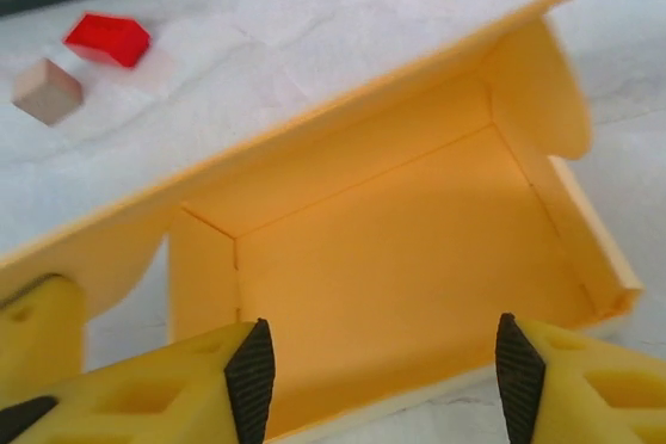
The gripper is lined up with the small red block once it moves 20.4 centimetres to the left and 0.8 centimetres up.
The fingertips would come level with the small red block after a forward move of 27.8 centimetres.
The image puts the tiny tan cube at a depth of 32.5 centimetres.
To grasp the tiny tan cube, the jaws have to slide left.
